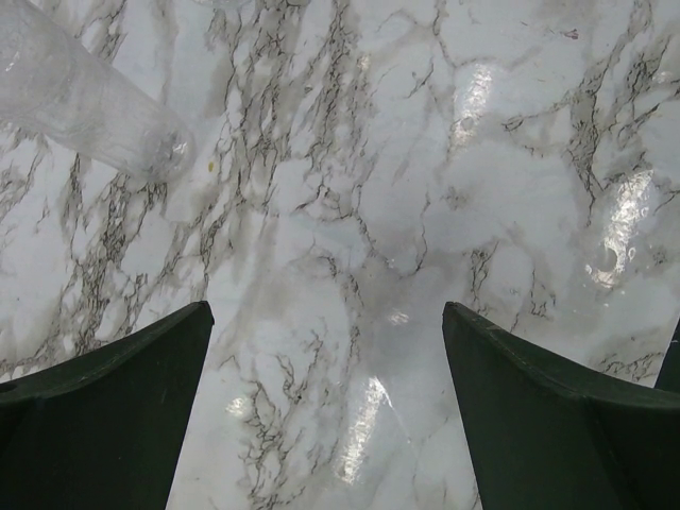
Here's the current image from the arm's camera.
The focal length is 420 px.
the spot at pixel (117, 203) camera depth: 0.356 metres.
camera range to the spot at pixel (650, 44): 0.254 metres.
deeper object, the spot at pixel (135, 407) vs the spot at pixel (641, 180): The spot at pixel (641, 180).
the spot at pixel (641, 180) / the spot at pixel (135, 407) distance: 0.284 metres.
